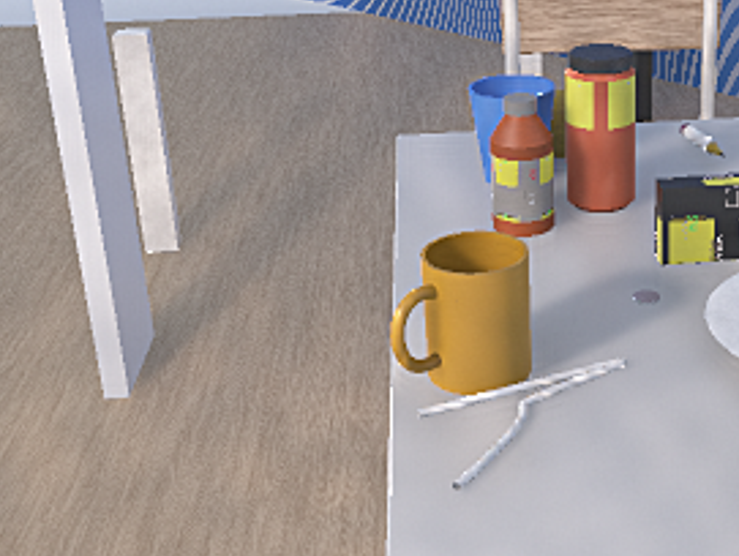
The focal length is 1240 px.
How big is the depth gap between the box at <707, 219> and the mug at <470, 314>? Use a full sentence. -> Seen from the camera, the box at <707, 219> lies further off than the mug at <470, 314> by about 175 millimetres.
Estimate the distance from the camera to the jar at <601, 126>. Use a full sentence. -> The range from the camera to the jar at <601, 126> is 1124 millimetres.
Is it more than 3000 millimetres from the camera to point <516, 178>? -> No
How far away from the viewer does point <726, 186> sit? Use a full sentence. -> Relative to the camera, point <726, 186> sits at a depth of 1020 millimetres.
